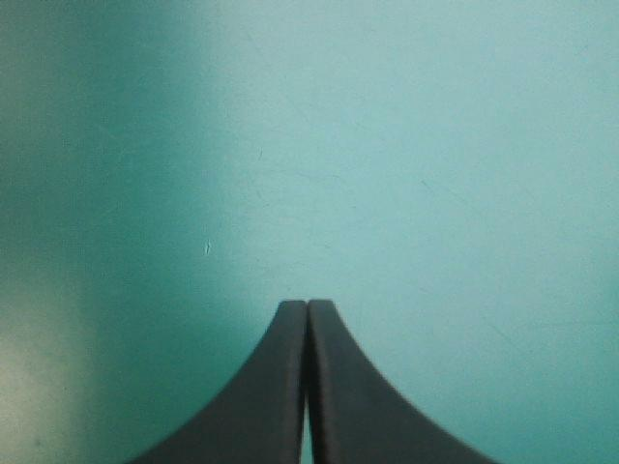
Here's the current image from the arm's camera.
Between the surface at x=235, y=378 and the surface at x=581, y=203, the lens is nearest to the surface at x=235, y=378.
The surface at x=240, y=110 and the surface at x=524, y=213 are 0.203 m apart.
In the real scene, the surface at x=235, y=378 and the surface at x=381, y=286 are separated by 0.229 m, point to point.
The estimated depth of the surface at x=240, y=110 from the camera is 0.315 m.
Measured in 3D, the distance from the surface at x=575, y=217 to the surface at x=581, y=203 is 0.012 m.
The camera's distance to the surface at x=524, y=213 comes out to 0.326 m.
